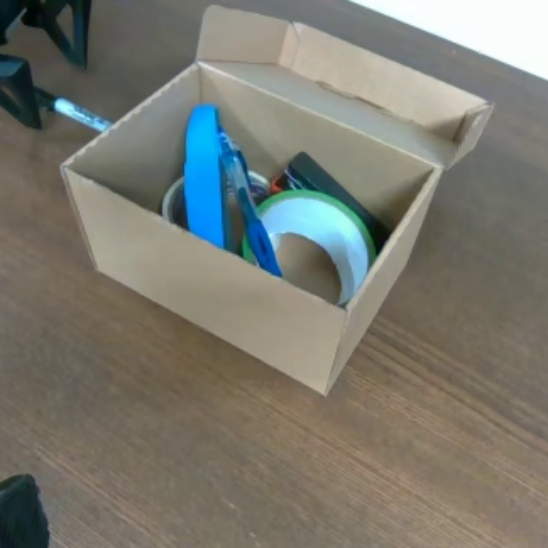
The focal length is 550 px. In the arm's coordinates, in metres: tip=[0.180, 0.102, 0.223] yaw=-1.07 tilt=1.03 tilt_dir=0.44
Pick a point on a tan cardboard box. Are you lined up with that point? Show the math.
Tan cardboard box: pixel (356, 92)
Going straight down, the gripper lands: below the picture
Error right in the picture ≈ 0.053 m
Error up in the picture ≈ 0.394 m
Picture right, in the arm's axes = (cos(yaw), sin(yaw)) = (cos(-1.07), sin(-1.07)) = (0.480, -0.877)
Picture up, in the arm's axes = (-sin(yaw), cos(yaw)) = (0.877, 0.480)
Move = error right × picture right + error up × picture up = 0.053 × (0.480, -0.877) + 0.394 × (0.877, 0.480) = (0.371, 0.143) m
Target = tip + move = (0.180, 0.102) + (0.371, 0.143) = (0.551, 0.245) m
Length of the move = √(0.371² + 0.143²) = 0.398 m
Lined up (within 0.02 m)? 0.398 ≥ 0.02, so no
